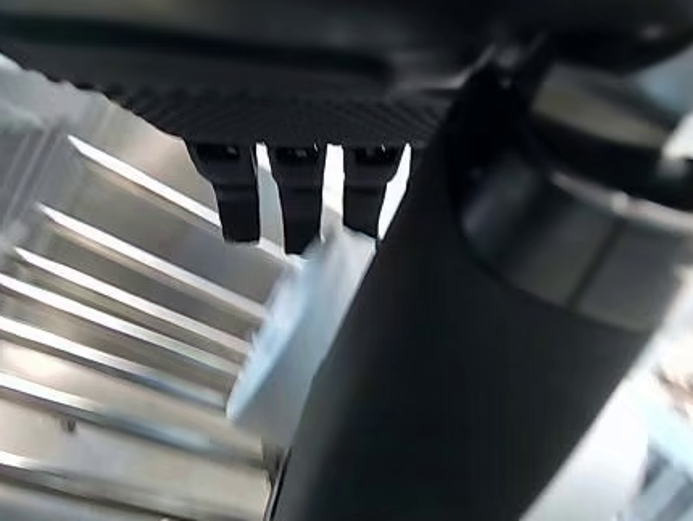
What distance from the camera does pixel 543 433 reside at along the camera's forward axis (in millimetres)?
59

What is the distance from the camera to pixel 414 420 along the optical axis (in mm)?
62

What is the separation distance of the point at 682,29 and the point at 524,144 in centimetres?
1.7

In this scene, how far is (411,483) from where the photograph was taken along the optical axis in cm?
6.6

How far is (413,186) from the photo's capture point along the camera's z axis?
0.206 feet

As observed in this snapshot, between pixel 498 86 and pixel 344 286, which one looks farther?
pixel 344 286

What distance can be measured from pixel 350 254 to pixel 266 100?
0.08m

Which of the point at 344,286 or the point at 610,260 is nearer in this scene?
the point at 610,260

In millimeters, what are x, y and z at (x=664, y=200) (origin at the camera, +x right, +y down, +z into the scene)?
(33, -6, 52)

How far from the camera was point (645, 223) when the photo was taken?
0.05 m

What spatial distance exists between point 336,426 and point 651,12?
0.06m

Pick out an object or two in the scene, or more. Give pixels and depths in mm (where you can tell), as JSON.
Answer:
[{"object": "pale cup", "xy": [297, 345], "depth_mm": 143}, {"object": "rack bars", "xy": [39, 345]}]

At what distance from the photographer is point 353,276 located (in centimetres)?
14.7

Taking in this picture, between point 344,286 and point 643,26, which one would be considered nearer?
point 643,26

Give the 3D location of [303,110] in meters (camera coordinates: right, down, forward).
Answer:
(-0.007, -0.024, 0.077)

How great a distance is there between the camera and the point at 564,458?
61mm

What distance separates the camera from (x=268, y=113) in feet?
0.25

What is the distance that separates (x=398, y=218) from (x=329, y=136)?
3.0 centimetres
